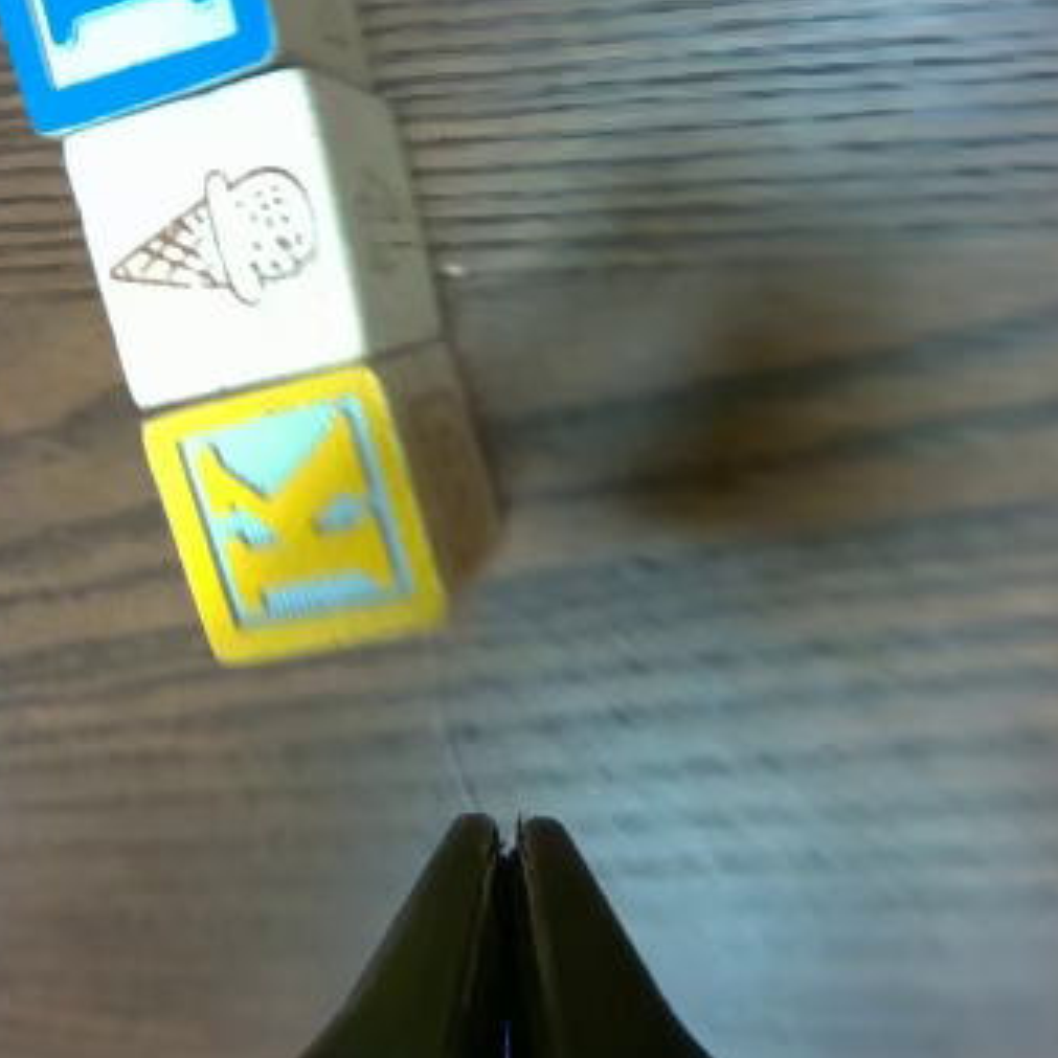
### Trading the positions of the top block @ (145, 20) and the yellow-faced block @ (318, 472), which of them, the yellow-faced block @ (318, 472) or the top block @ (145, 20), moves to the right?
the top block

### Which side of the top block @ (145, 20), right or left, should a spoon go if it must sit between the top block @ (145, 20) and the yellow-faced block @ (318, 472) in the picture?
right

### If the picture were mirrored top-to-bottom, would the yellow-faced block @ (318, 472) then sit nearer the bottom edge than the whitish block @ (243, 193)?
no

### If you cropped rows off the top of the photo one at a time, which of the top block @ (145, 20) or the yellow-faced block @ (318, 472) would disappear first?
the top block

